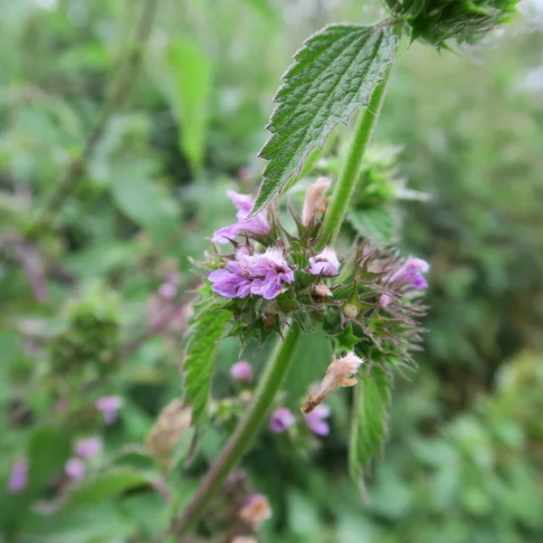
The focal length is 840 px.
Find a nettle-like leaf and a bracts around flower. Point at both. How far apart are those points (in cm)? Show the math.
Nettle-like leaf: at (322, 95), depth ≈ 14.3 cm
Bracts around flower: at (318, 290), depth ≈ 15.9 cm
Offset in the image plane ≈ 3.4 cm
Depth offset = 15.9 - 14.3 = 1.6 cm
Distance = √(offset in the image plane² + depth offset²) = √(3.4² + 1.6²) = 3.8 cm
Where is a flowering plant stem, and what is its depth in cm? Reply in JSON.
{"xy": [291, 334], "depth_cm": 16.8}
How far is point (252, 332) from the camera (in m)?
0.162
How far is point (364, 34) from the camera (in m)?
0.150
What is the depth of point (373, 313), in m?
0.163
